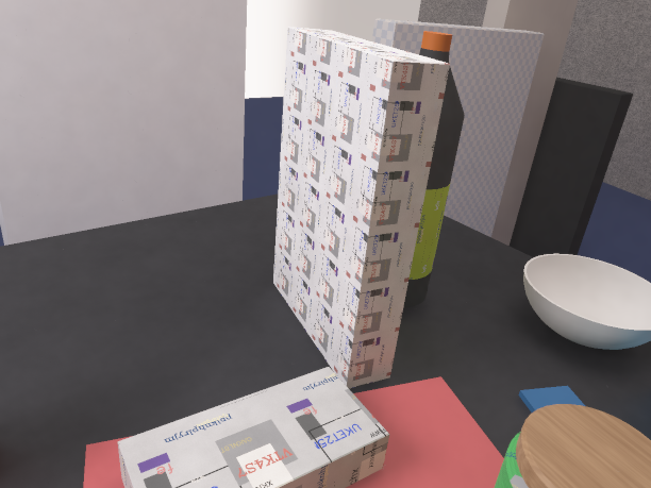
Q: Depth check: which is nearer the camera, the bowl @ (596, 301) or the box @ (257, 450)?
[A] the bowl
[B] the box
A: B
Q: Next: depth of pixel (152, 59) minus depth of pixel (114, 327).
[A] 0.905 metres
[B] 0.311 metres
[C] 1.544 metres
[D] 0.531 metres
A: A
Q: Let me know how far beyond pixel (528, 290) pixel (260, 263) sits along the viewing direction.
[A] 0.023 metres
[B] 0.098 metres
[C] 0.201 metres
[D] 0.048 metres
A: B
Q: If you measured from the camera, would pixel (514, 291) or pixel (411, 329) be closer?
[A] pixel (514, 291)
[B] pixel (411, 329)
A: B
